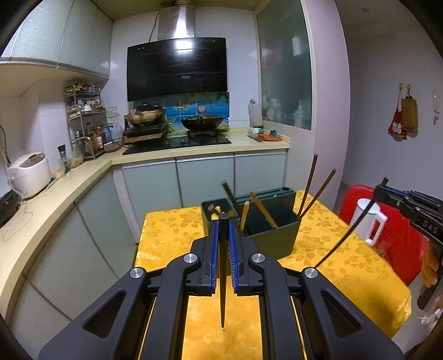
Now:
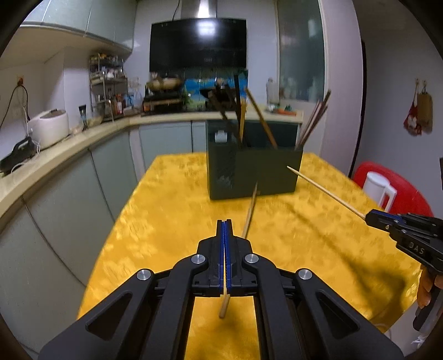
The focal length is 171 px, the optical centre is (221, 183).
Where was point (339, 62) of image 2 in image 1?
[327, 84]
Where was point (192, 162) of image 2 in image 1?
[186, 223]
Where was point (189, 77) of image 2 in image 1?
[169, 105]
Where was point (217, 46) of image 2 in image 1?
[197, 69]
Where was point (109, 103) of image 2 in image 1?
[89, 140]
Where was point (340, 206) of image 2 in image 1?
[334, 261]
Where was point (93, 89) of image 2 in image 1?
[71, 124]
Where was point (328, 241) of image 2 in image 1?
hidden
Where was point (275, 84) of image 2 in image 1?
[258, 105]
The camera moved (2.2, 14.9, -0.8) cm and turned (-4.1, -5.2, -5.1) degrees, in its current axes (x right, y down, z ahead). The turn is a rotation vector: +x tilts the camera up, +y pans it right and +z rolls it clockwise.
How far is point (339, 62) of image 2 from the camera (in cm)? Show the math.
Same point in image 1: (327, 84)
Lens distortion: too large to triangulate
Depth ≈ 59.9 cm
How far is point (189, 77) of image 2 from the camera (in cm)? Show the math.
Same point in image 1: (169, 105)
Lens distortion: too large to triangulate
Depth ≈ 133.2 cm
